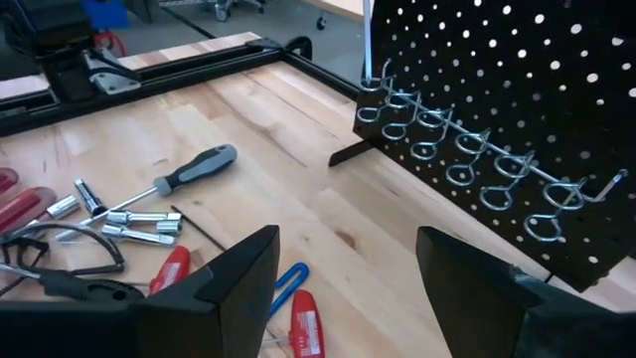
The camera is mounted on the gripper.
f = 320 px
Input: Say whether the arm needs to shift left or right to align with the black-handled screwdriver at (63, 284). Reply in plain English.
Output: To bring the tool in line with the black-handled screwdriver at (63, 284), nudge it left.
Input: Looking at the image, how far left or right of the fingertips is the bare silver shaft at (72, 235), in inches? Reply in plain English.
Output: The horizontal offset in the image from the tool tip to the bare silver shaft at (72, 235) is 10.2 inches to the left.
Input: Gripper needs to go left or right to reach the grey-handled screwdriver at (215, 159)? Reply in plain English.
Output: From the hand's current position, the grey-handled screwdriver at (215, 159) is to the left.
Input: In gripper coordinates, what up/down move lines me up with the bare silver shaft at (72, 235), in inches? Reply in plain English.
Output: In the gripper frame, the vertical correction needed to align with the bare silver shaft at (72, 235) is 4.2 inches down.
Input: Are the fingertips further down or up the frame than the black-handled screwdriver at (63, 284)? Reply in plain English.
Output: In the frame, the fingertips appear further up.
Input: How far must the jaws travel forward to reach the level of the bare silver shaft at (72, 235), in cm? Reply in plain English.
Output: Along the tool axis, the bare silver shaft at (72, 235) sits beyond the tool tip by 18.3 centimeters.
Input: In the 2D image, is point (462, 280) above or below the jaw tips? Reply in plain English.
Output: Point (462, 280) appears below the jaw tips in the 2D image.
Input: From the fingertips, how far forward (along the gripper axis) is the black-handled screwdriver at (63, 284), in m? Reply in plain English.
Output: The gripper's remaining advance to be level with the black-handled screwdriver at (63, 284) is 0.120 meters.
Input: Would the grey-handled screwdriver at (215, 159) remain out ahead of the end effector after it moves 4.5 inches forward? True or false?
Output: true
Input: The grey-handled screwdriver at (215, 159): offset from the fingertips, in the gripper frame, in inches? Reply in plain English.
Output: In the tool frame, the offset from the fingertips to the grey-handled screwdriver at (215, 159) is 5.4 inches to the left, 2.2 inches down and 10.8 inches forward.
